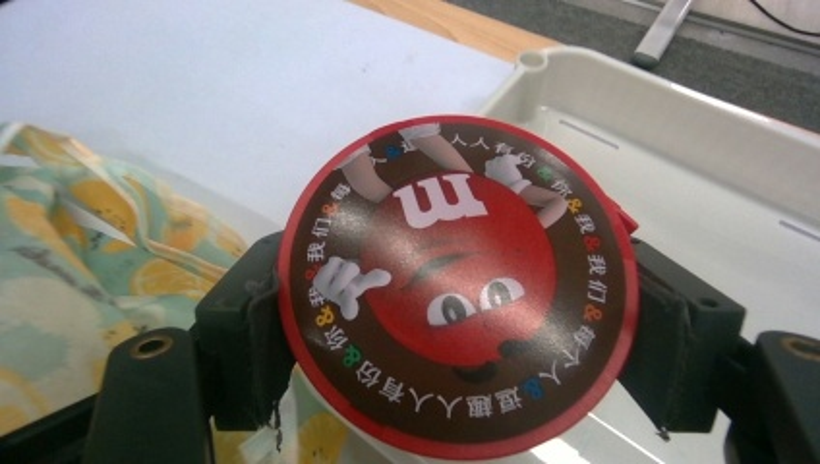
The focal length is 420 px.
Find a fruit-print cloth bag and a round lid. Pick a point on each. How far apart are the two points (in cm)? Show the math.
Fruit-print cloth bag: at (144, 275), depth ≈ 17.1 cm
Round lid: at (459, 292), depth ≈ 7.3 cm
Offset across the image ≈ 11.8 cm
Depth offset = 17.1 − 7.3 = 9.8 cm
Distance = √(offset across the image² + depth offset²) = √(11.8² + 9.8²) = 15.3 cm
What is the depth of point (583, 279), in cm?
7.3
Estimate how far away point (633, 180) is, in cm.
21.9
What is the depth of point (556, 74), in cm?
22.6
